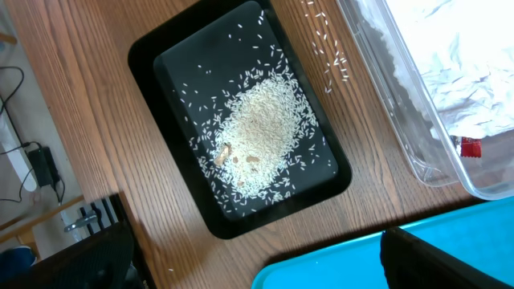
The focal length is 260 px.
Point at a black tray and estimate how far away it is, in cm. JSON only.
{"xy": [152, 48], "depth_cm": 34.5}
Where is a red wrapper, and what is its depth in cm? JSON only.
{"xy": [470, 146], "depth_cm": 25.3}
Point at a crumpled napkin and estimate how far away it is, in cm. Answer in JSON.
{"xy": [458, 80], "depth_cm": 25.8}
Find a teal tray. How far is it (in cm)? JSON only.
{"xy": [337, 257], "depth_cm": 33.6}
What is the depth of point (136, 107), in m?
0.367
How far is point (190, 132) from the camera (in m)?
0.356
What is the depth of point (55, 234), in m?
1.356
